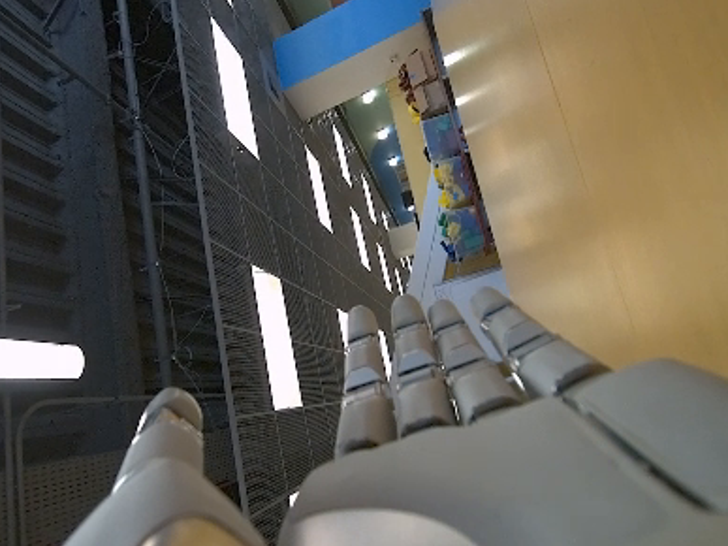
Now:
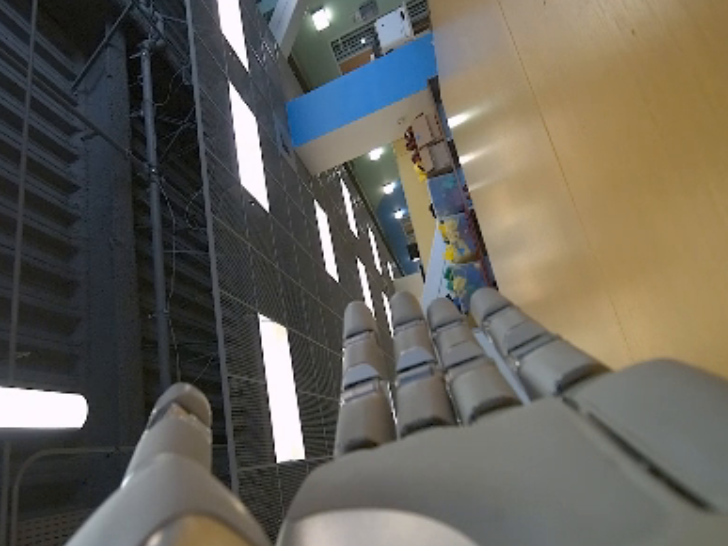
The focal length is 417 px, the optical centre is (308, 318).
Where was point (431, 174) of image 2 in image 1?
[426, 115]
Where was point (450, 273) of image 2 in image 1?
[445, 220]
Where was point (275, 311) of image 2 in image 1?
[269, 262]
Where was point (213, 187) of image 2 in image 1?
[199, 134]
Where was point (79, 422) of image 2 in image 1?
[76, 373]
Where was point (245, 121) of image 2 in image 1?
[230, 61]
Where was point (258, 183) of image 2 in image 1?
[246, 129]
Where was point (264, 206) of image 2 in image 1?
[253, 153]
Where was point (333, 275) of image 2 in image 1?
[327, 225]
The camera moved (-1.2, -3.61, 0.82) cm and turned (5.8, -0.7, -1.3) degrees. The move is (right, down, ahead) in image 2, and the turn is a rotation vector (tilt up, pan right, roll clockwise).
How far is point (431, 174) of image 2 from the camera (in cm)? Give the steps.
Match in image 1: (426, 115)
Lens distortion: small, but non-square pixels can throw off triangulation
Depth ≈ 550.6 cm
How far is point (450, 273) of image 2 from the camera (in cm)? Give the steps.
Match in image 1: (445, 220)
Lens distortion: small, but non-square pixels can throw off triangulation
Depth ≈ 492.7 cm
